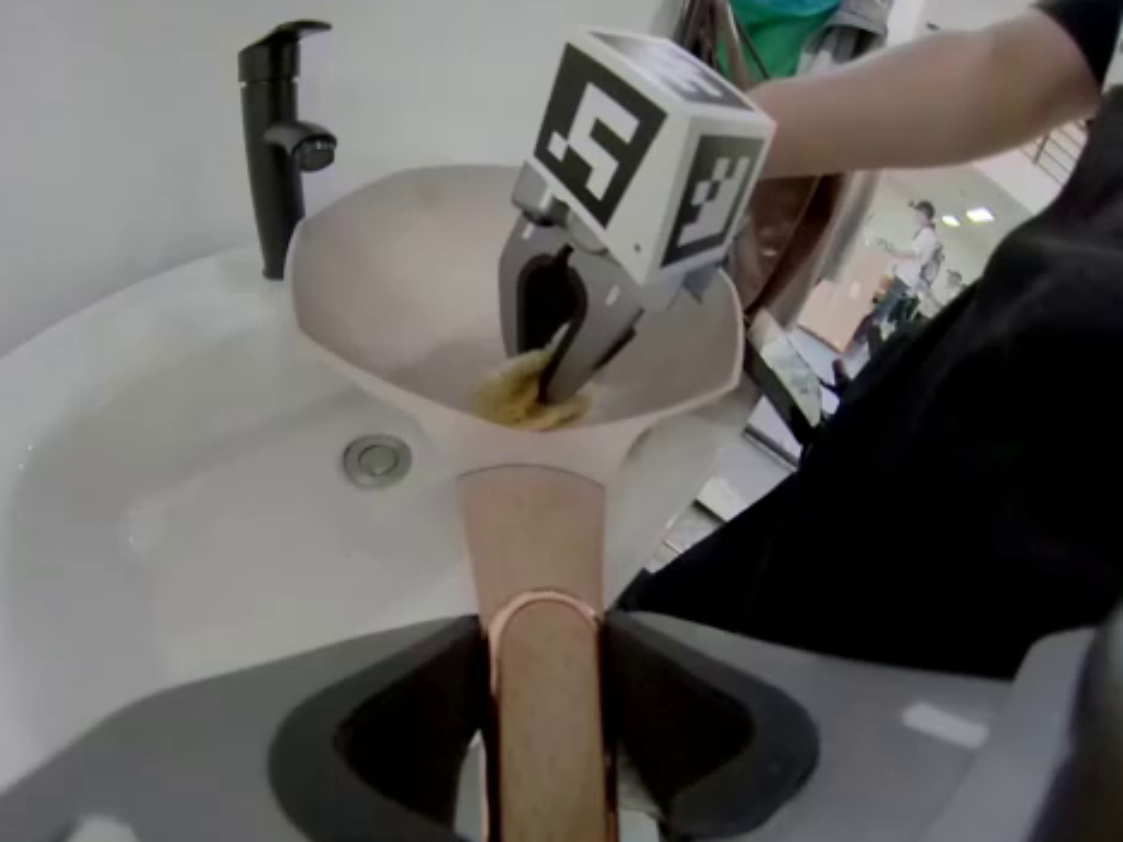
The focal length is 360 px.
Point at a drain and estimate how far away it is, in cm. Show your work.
Location: (373, 458)
Edges: (342, 461), (410, 461)
Size in pixels = 410 − 342 = 68 px
Actual size ≈ 5.4 cm
Depth = focal length × actual size / size in pixels = 360 × 5.4 / 68 = 28.6 cm
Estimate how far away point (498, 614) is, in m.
0.095
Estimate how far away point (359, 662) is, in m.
0.063
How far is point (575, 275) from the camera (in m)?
0.183
